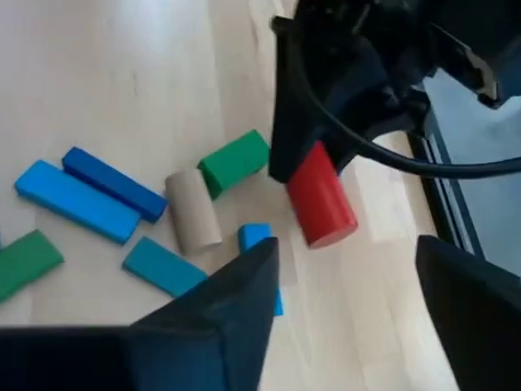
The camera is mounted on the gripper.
Q: If a finger tracing straight across the picture must touch the green block at (x=0, y=274) before the plain wood cylinder at (x=197, y=229), does it start from the right or left? Return JSON.
A: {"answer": "left"}
Q: Suppose someone mistakenly exchanged the positions of the green block at (x=0, y=274) and the plain wood cylinder at (x=197, y=229). Would the green block at (x=0, y=274) end up on the right or left of the plain wood cylinder at (x=197, y=229) from this camera's view? Return JSON.
A: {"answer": "right"}
